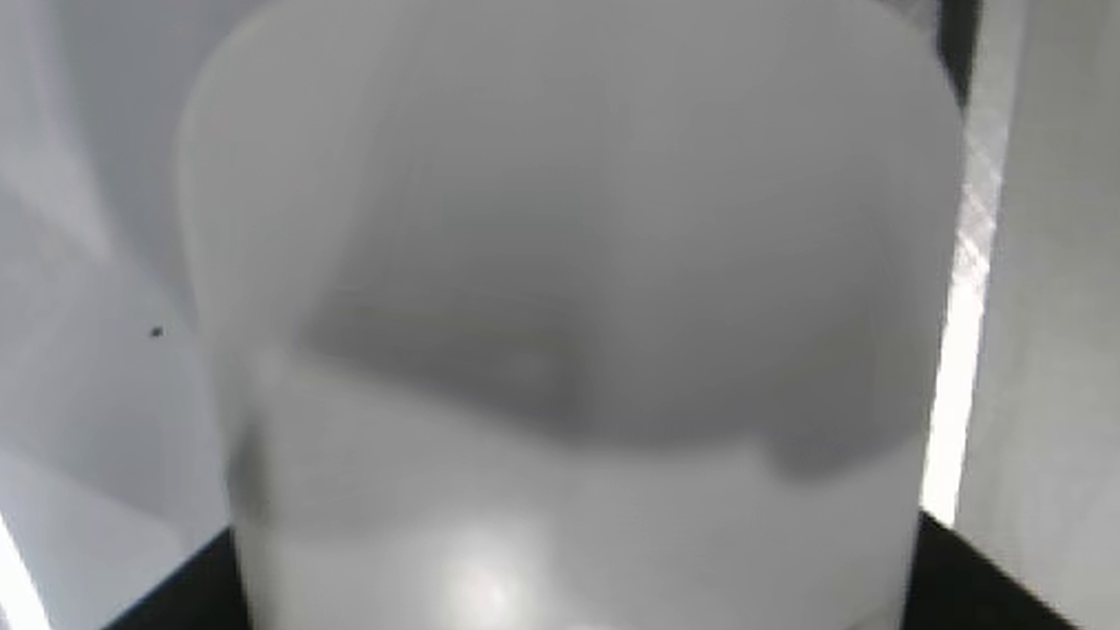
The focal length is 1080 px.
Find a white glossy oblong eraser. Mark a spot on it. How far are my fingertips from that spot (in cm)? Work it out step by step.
Where the fingertips would meet: pixel (577, 576), depth ≈ 12.1 cm
White glossy oblong eraser: pixel (571, 456), depth ≈ 9.3 cm
Forward = object depth - fingertip depth = 9.3 - 12.1 = -2.8 cm
Right of the fingertips ≈ 0.0 cm
Down from the fingertips ≈ -1.6 cm
Distance = sqrt(forward^2 + right^2 + down^2) = sqrt((-2.8)^2 + 0.0^2 + (-1.6)^2) = 3.2 cm
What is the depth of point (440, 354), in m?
0.089
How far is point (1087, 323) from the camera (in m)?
0.141
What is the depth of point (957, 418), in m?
0.147
